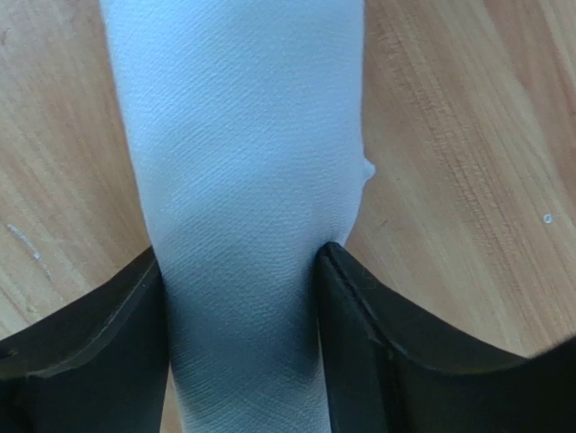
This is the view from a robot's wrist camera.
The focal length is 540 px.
Query: Need the closer of the napkin at pixel x=233, y=82 and point x=90, y=57 to the camera.
A. the napkin at pixel x=233, y=82
B. point x=90, y=57
Result: A
Query: Need the closer of point x=32, y=96 and point x=465, y=115 to the camera.
A. point x=32, y=96
B. point x=465, y=115
Result: A
Query: Need depth of point x=285, y=205 from the camera.
A. 0.231 m
B. 0.120 m
Result: B
Query: From this vantage point, how far off is point x=196, y=265?
A. 0.074 m
B. 0.119 m
Result: B
Query: Checking: how far is point x=285, y=205 from point x=282, y=163?
Result: 0.009 m
Query: what depth is point x=214, y=70 at
A. 0.069 m
B. 0.107 m
Result: B
Query: Not the pixel distance, the real one: how far is the napkin at pixel x=233, y=82 from point x=465, y=115?
A. 0.119 m
B. 0.077 m
C. 0.183 m
Result: B
Query: What is the Euclidean distance between point x=32, y=96 and point x=90, y=57?
Result: 0.018 m
